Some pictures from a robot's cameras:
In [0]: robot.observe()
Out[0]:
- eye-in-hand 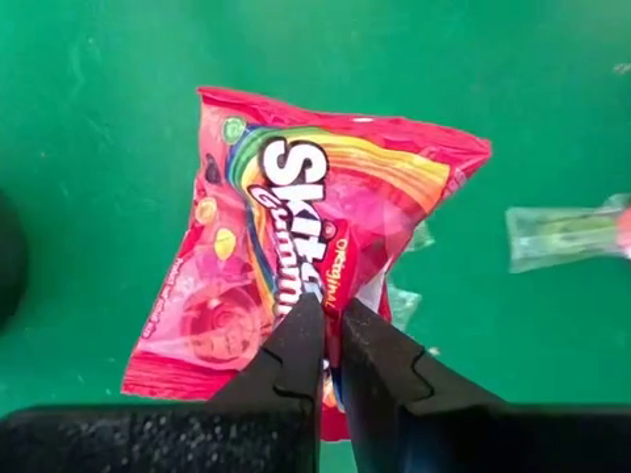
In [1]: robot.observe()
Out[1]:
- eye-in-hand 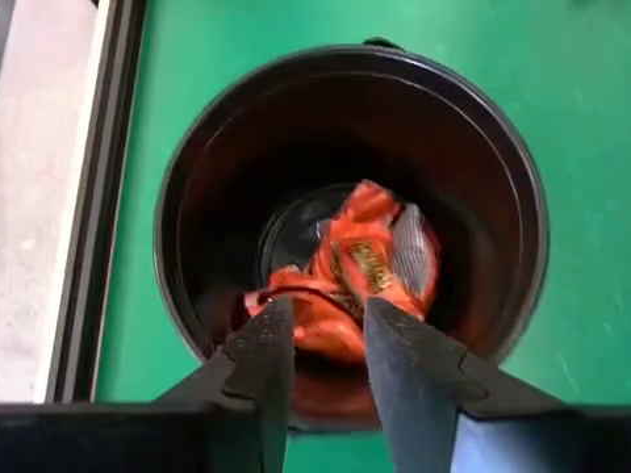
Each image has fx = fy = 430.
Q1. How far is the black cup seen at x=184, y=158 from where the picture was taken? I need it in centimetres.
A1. 17.7 centimetres from the camera.

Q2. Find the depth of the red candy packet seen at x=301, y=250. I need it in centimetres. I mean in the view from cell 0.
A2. Roughly 10.2 centimetres.

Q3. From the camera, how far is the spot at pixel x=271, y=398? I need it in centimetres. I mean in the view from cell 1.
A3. Looks like 6.5 centimetres.

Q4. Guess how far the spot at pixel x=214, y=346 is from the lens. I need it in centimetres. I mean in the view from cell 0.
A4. Around 10.5 centimetres.

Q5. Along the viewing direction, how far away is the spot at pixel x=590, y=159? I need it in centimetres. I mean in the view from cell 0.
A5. The depth is 27.1 centimetres.

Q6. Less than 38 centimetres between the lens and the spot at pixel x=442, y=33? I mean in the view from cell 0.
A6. Yes.

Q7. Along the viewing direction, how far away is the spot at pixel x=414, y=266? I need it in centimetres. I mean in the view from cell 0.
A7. Maybe 24.3 centimetres.

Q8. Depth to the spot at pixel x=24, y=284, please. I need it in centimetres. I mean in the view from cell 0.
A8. It's about 20.7 centimetres away.

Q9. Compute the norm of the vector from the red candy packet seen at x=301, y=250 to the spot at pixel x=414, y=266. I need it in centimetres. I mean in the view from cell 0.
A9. Best guess: 15.4 centimetres.

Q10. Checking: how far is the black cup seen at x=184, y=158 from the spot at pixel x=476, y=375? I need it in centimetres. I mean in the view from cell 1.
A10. Estimated: 14.6 centimetres.

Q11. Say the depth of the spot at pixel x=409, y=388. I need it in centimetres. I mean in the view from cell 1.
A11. Estimated at 7.7 centimetres.

